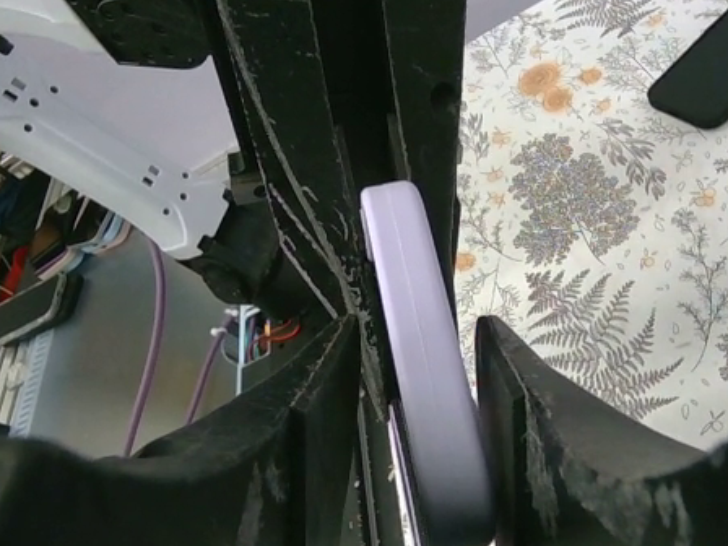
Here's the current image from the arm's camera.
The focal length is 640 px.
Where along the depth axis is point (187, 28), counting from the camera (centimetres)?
about 26.2 cm

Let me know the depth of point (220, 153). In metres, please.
about 0.897 m

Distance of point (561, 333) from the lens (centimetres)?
about 48.0 cm

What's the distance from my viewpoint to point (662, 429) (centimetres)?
about 40.6 cm

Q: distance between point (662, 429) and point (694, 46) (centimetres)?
about 33.7 cm

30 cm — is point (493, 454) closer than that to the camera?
yes

